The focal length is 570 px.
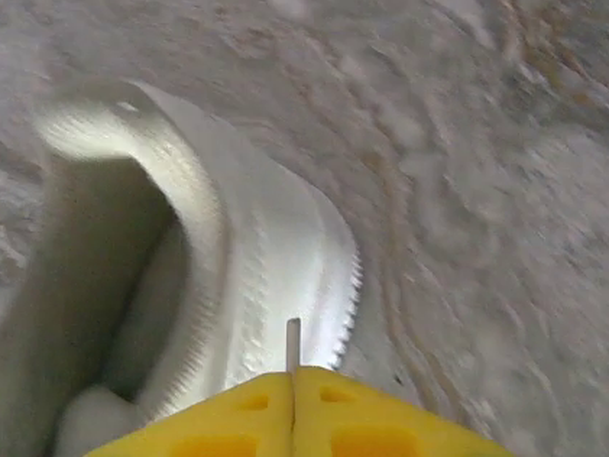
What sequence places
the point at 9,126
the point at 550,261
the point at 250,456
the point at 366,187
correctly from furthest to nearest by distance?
the point at 9,126 → the point at 366,187 → the point at 550,261 → the point at 250,456

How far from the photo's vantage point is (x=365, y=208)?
22.1 centimetres

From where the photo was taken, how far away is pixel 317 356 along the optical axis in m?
0.197

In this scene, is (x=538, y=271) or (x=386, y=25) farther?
(x=386, y=25)

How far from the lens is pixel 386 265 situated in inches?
8.35

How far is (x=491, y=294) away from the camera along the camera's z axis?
0.197m

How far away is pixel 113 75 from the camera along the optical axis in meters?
0.290

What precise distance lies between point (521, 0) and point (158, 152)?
17.1 centimetres

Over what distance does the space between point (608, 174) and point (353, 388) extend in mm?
150

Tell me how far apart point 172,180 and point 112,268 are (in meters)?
0.061

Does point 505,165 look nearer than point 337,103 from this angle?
Yes

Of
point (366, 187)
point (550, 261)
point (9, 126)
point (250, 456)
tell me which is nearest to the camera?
point (250, 456)

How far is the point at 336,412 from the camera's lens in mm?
78

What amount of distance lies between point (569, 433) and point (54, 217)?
0.163 meters

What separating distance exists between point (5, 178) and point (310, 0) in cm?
18.8

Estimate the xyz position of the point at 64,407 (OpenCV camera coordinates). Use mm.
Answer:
(-68, 50, 160)

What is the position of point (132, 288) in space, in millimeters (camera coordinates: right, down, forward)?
(-57, 20, 186)

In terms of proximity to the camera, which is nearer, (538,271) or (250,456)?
(250,456)

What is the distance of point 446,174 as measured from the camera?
213 mm

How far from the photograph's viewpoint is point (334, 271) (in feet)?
0.642

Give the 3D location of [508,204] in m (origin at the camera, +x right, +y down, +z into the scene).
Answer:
(0.072, -0.009, 0.202)

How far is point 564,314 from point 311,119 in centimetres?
12.2

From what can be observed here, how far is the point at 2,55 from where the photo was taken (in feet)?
1.083
